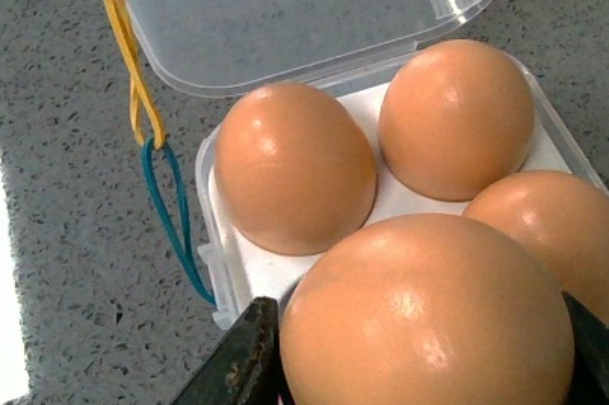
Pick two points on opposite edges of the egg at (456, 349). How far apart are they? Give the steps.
Actual size ≈ 4.0 cm
Endpoints: (287, 385), (570, 325)
Size in the image = √((570 − 287)² + (385 − 325)²) = 289 px
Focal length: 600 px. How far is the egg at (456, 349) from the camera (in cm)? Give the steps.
Distance from the camera = focal length × actual size / size in the image = 600 × 4.0 / 289 = 8.3 cm
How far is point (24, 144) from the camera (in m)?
0.22
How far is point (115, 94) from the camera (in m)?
0.23
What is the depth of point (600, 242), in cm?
12.6
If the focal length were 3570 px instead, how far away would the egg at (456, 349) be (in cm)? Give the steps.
Distance from the camera = focal length × actual size / size in the image = 3570 × 4.0 / 289 = 49.4 cm
